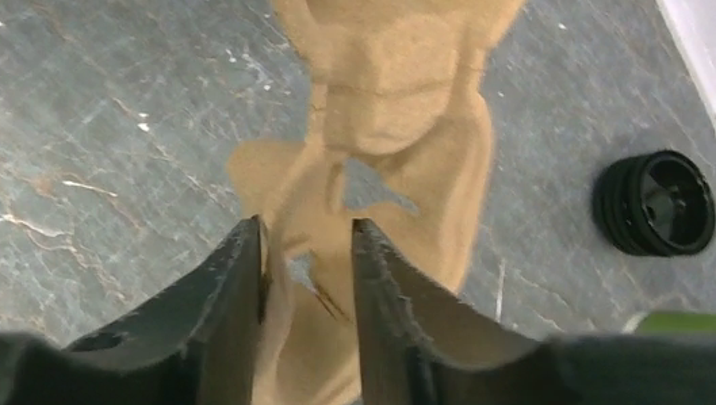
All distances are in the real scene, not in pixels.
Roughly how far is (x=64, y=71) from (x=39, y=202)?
8.6cm

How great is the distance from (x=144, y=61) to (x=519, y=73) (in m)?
0.31

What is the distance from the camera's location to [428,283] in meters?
0.10

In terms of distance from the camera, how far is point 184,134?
394 millimetres

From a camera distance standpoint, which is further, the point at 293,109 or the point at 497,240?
the point at 497,240

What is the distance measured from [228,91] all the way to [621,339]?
0.40 meters

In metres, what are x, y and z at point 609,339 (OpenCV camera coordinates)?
(0.014, 0.008, 0.035)

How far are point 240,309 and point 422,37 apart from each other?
89 mm

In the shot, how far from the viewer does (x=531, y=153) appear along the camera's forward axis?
51.6 cm

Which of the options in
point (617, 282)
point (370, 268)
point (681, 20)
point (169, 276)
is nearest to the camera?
point (370, 268)

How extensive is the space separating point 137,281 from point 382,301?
324 mm

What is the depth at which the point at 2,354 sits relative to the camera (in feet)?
0.10

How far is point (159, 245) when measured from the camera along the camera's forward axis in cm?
38.5

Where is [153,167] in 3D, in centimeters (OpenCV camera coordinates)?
(-13.8, -2.4, 38.5)

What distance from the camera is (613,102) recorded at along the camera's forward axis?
1.834 feet

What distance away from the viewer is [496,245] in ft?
1.63

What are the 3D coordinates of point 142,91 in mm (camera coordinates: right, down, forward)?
(-146, -75, 383)

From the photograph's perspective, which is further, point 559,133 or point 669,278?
point 669,278

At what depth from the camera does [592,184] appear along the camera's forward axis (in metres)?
0.54

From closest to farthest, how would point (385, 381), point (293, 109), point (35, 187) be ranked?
point (385, 381) < point (35, 187) < point (293, 109)

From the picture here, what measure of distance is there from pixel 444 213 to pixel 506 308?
0.34m

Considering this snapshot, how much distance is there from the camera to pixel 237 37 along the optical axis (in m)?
0.41

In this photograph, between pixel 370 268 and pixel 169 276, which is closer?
pixel 370 268
